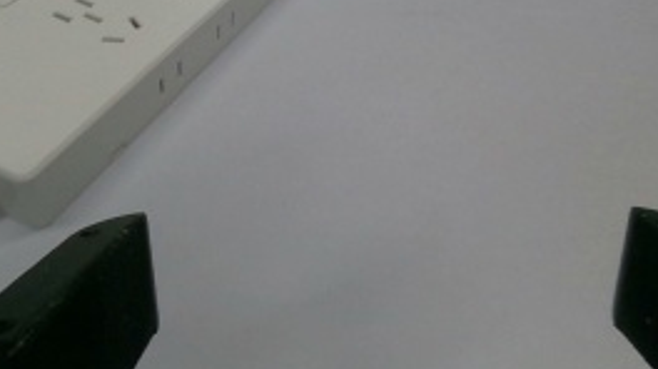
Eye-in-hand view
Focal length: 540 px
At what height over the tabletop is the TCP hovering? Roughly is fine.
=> The tips are 3 inches up.
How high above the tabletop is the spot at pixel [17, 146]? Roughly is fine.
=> Its height is 1 inch.
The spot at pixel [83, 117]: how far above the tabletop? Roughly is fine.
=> It's 1 inch up.
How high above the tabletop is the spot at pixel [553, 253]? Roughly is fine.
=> Its height is 0 inches.
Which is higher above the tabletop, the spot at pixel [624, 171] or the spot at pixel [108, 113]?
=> It's the spot at pixel [108, 113].
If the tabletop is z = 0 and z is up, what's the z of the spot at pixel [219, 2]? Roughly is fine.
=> Its height is 1 inch.
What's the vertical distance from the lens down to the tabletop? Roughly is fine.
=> The camera is at 6 inches.
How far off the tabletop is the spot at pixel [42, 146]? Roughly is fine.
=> It's 1 inch up.
